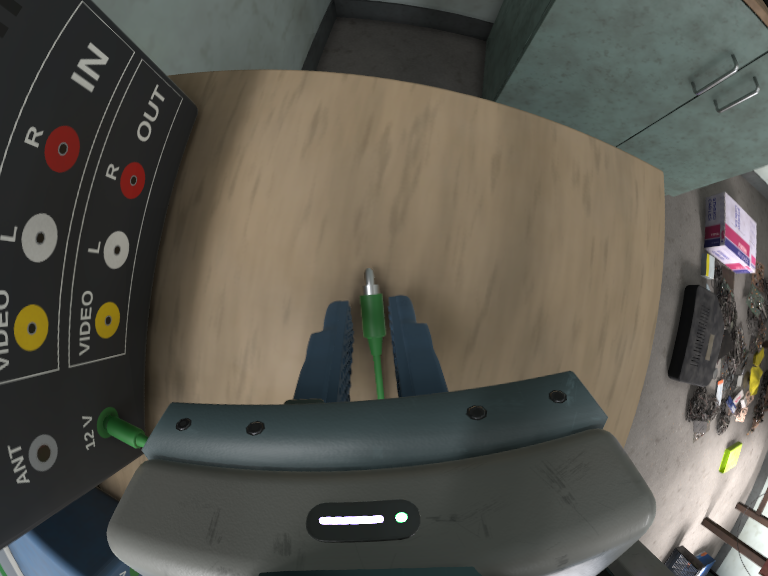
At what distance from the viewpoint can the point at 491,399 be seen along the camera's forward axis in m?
0.071

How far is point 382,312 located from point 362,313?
11 mm

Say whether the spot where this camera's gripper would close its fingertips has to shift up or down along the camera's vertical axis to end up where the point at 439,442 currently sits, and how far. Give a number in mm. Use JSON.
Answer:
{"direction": "down", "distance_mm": 17}

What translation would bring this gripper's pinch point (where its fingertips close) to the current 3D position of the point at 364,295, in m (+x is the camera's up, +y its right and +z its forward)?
(0.010, -0.004, 0.009)

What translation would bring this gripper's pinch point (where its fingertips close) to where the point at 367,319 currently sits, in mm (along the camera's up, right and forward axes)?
(-3, -2, 9)

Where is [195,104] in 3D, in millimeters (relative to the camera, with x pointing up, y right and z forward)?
(127, -131, 177)

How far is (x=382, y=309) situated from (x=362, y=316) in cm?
1.1

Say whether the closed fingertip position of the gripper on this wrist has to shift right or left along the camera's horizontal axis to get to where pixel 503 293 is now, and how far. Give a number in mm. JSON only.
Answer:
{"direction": "right", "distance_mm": 77}

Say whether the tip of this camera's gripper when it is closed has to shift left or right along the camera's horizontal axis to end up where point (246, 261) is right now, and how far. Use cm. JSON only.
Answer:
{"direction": "left", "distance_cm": 7.5}

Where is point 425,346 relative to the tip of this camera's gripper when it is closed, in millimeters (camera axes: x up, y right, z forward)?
(-7, 22, -47)

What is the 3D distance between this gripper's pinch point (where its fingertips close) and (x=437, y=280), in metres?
0.046

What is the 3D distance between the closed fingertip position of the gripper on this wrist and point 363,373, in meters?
0.041

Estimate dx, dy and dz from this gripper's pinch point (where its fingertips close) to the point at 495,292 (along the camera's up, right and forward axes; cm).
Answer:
(1.1, 7.2, 2.1)

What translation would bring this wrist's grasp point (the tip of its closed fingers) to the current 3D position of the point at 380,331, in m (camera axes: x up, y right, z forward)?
(-0.009, 0.005, 0.010)

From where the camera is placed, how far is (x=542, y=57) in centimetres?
55.0

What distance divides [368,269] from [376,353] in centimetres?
4.5

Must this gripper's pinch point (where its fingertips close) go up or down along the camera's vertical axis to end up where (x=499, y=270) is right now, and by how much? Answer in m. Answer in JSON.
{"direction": "up", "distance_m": 0.024}

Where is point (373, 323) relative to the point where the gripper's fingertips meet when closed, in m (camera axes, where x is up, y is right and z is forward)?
(-0.005, 0.001, 0.009)

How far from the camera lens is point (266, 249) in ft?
0.605

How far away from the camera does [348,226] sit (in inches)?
7.27
